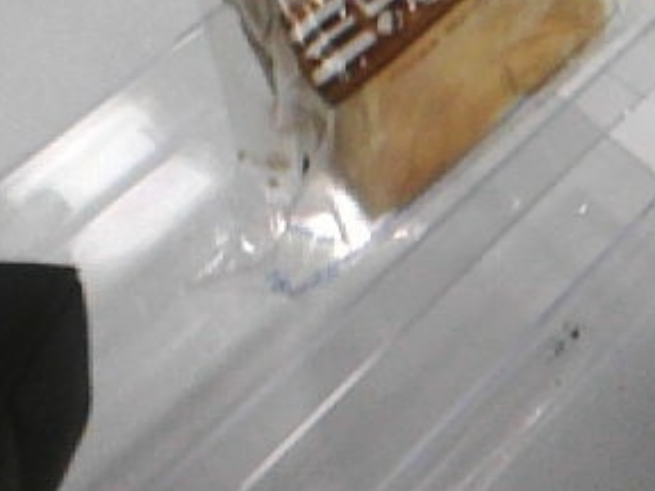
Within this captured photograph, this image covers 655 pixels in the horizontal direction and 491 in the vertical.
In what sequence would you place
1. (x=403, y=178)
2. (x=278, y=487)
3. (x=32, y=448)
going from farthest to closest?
(x=278, y=487), (x=403, y=178), (x=32, y=448)

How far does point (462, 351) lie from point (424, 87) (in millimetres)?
142

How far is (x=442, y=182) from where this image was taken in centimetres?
23.9

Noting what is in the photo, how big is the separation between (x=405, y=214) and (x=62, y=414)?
0.464 ft

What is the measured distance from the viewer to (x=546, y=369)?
34.0cm

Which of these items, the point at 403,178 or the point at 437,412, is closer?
the point at 403,178

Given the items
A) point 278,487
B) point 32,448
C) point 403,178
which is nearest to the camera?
point 32,448

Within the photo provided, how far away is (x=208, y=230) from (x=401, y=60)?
17.5 centimetres

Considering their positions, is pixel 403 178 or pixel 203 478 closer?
pixel 403 178

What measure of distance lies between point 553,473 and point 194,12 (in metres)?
0.212

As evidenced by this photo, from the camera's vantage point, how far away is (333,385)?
0.349 metres

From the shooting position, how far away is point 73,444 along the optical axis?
0.109m

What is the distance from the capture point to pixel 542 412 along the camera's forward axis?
1.098 ft

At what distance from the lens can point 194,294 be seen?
1.207ft

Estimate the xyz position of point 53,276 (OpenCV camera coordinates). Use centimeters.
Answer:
(-2.5, 0.3, 11.0)

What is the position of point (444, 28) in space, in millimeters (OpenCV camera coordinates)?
(23, -42, 214)

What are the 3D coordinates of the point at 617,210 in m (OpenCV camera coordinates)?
(0.095, -0.011, 0.360)

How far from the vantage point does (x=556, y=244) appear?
35.8cm

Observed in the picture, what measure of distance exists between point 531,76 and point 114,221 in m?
0.186

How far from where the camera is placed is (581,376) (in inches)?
13.29

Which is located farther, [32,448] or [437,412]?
[437,412]

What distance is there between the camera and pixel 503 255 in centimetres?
35.9

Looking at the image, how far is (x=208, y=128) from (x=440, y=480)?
0.478 ft
